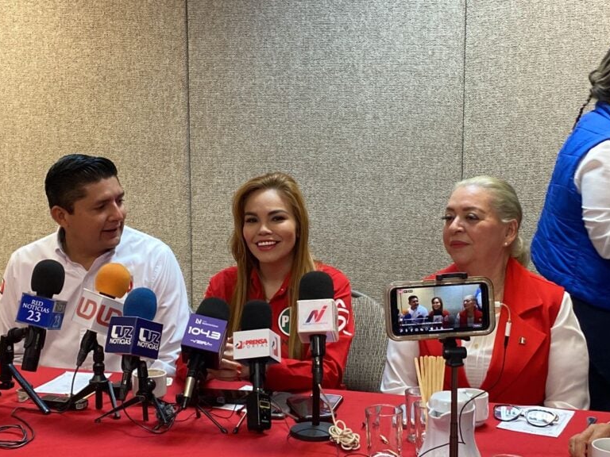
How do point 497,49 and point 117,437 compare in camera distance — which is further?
point 497,49

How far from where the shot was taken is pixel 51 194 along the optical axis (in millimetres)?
2748

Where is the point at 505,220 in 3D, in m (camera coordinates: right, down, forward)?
(0.62, -0.03, 2.33)

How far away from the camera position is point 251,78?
11.7ft

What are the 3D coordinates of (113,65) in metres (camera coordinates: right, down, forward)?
(-0.94, -0.80, 3.69)

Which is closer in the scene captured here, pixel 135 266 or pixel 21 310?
pixel 21 310

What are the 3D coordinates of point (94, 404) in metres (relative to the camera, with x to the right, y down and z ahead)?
(-0.54, 0.46, 1.94)

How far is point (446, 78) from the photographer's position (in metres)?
3.38

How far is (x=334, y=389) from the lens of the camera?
2080mm

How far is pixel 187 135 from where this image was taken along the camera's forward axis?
3.68m

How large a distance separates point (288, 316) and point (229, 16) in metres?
1.71

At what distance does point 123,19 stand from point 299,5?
88 centimetres

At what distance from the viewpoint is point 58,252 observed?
2.73m

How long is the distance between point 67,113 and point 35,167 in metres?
0.32

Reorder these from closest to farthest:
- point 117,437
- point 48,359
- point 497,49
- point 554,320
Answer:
point 117,437, point 554,320, point 48,359, point 497,49

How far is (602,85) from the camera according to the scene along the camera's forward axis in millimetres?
2663

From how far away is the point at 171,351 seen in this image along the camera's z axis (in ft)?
8.59

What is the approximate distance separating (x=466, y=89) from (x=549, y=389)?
5.32 ft

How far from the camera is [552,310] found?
221cm

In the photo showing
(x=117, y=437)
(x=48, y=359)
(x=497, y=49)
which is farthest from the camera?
(x=497, y=49)

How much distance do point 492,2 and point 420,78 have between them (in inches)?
17.6

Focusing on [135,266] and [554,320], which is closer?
[554,320]

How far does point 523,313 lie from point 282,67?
183cm
